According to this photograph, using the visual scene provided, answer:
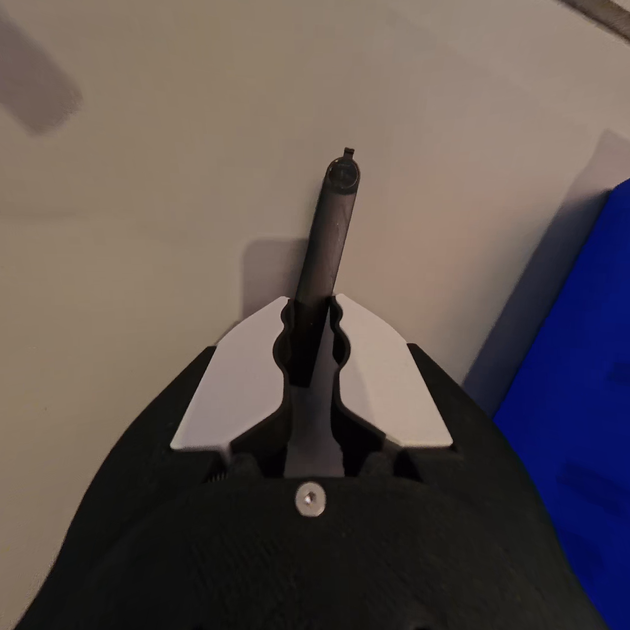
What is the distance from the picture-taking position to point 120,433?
0.146 meters

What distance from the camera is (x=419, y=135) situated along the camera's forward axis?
0.168 metres

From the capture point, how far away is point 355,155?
16.4 cm

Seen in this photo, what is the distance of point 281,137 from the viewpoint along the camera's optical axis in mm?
162

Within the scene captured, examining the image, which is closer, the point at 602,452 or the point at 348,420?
the point at 348,420

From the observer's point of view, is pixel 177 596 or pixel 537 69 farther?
pixel 537 69

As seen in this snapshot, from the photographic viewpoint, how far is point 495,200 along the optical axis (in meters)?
0.168

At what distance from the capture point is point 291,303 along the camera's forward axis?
131 mm

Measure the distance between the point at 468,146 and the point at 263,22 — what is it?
15.0 centimetres

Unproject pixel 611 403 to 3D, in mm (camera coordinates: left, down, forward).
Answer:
(-114, 34, 101)

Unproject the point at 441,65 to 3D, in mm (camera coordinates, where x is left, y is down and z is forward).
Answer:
(-82, -162, 171)

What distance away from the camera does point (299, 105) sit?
0.164 m

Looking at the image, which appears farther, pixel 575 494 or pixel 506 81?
pixel 506 81

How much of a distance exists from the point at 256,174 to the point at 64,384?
0.527 feet

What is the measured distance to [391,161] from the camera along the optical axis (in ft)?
0.544

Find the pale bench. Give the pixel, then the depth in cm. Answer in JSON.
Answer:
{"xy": [136, 204], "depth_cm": 15.4}

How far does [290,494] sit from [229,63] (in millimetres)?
225

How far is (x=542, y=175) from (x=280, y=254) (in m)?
0.177
